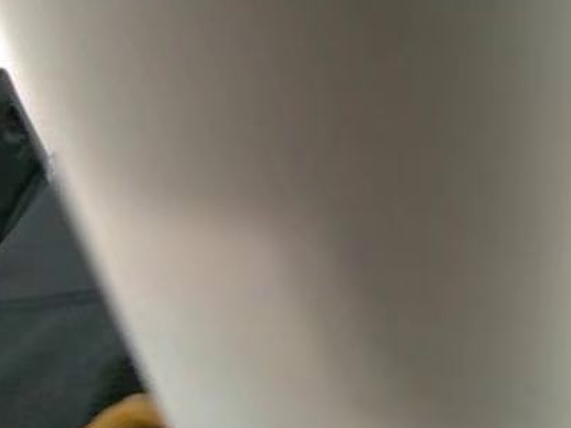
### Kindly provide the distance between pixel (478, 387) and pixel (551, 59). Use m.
0.035 m.

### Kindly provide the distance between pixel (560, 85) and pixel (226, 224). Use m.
0.031 m.

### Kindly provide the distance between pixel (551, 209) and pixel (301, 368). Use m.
0.030 m.

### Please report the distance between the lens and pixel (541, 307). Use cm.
5.6 cm.

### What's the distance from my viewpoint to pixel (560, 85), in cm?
4.5 cm.

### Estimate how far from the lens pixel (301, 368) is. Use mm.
62 mm.

